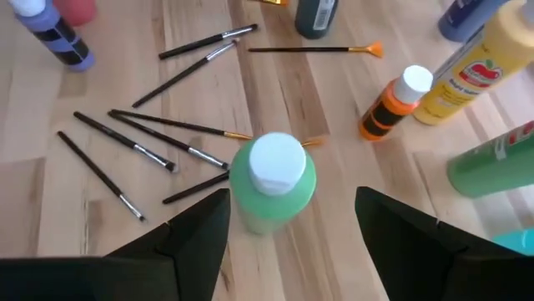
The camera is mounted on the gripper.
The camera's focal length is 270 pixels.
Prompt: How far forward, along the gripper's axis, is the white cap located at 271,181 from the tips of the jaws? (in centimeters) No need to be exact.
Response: 2 cm.

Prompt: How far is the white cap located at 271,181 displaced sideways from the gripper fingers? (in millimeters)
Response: Left 11 mm.

